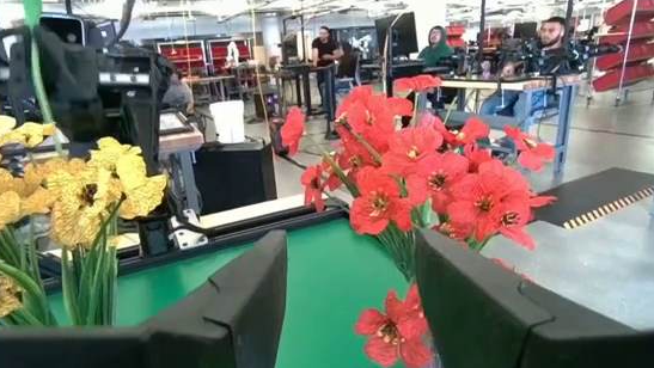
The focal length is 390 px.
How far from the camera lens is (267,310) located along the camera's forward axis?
7.7 centimetres

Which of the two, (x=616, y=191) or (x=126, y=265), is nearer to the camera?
(x=126, y=265)

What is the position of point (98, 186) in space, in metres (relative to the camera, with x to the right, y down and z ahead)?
(-0.115, 0.001, 0.189)

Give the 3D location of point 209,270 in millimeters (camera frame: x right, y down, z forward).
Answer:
(-197, 145, 642)

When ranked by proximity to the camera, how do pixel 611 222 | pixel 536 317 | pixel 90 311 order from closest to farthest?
pixel 536 317
pixel 90 311
pixel 611 222

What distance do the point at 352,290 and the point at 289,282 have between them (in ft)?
0.33

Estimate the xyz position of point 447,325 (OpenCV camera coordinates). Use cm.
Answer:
(2.6, 3.1, 8.6)

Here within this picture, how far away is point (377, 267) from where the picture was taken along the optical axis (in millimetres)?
628

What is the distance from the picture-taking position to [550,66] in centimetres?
327.9

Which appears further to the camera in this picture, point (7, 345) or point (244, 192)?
point (244, 192)

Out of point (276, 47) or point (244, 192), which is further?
point (276, 47)

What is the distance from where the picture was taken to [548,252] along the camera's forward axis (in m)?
2.27

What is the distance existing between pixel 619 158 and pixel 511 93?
1.24 m

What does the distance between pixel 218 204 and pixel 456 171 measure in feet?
9.38

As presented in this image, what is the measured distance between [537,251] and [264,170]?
183.3 centimetres

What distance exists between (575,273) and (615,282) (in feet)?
0.53

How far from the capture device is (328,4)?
193.15 inches

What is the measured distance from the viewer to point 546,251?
228.2 centimetres

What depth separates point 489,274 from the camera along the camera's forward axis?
0.08 m

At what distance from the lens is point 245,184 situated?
285.9 centimetres

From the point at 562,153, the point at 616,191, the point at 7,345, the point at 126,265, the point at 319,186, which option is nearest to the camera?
the point at 7,345

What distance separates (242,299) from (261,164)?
109.92 inches

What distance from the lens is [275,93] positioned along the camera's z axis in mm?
5031
